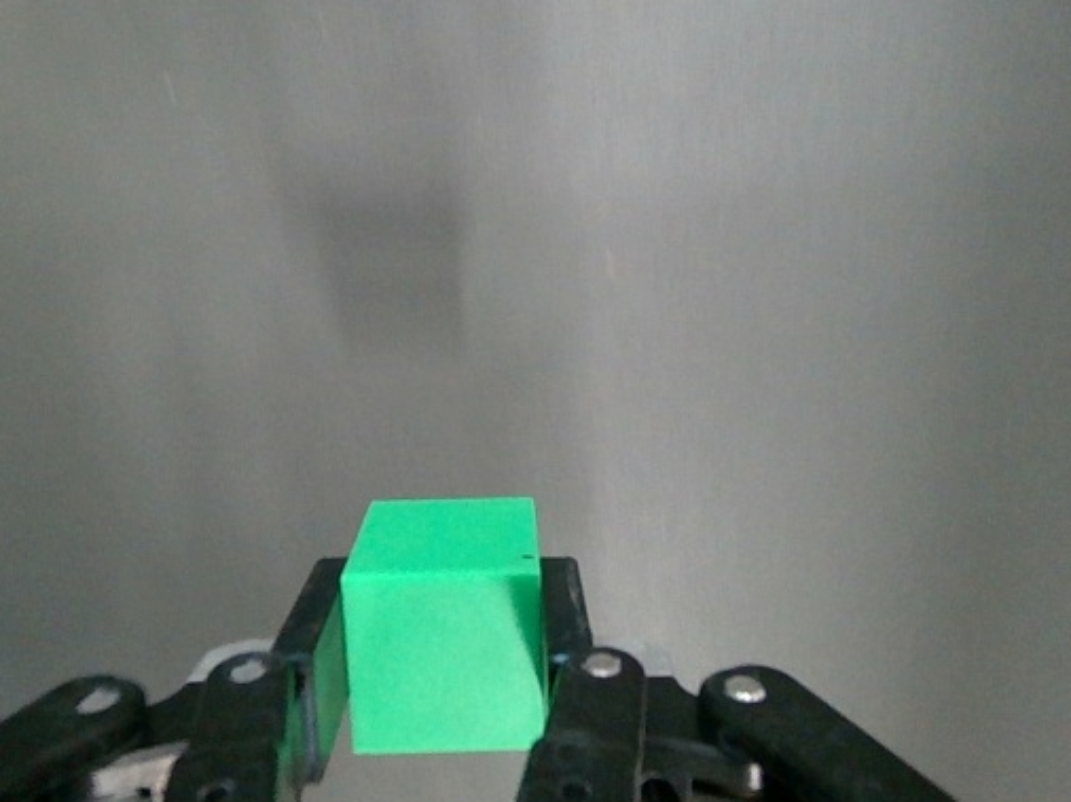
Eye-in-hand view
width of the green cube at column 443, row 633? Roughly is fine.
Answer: about 3 cm
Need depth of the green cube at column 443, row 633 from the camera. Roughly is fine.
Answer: about 14 cm
